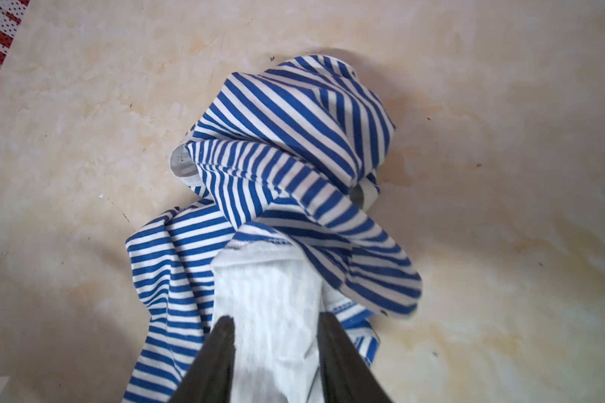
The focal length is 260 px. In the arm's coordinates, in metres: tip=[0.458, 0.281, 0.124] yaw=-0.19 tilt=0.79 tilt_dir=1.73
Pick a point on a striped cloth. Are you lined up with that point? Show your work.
Striped cloth: at (289, 138)
Spot straight below the gripper: (318, 300)
Error right in the picture ≈ 0.001 m
Error up in the picture ≈ 0.088 m
Picture right, in the arm's axes = (cos(yaw), sin(yaw)) = (cos(-0.19), sin(-0.19)) = (0.982, -0.189)
Picture up, in the arm's axes = (-sin(yaw), cos(yaw)) = (0.189, 0.982)
Move = error right * picture right + error up * picture up = 0.001 * (0.982, -0.189) + 0.088 * (0.189, 0.982) = (0.018, 0.086) m
Goal = tip + move = (0.458, 0.281) + (0.018, 0.086) = (0.476, 0.367) m
Distance to move = sqrt(0.018^2 + 0.086^2) = 0.088 m
Lined up (within 0.02 m)? 0.088 >= 0.02, so no
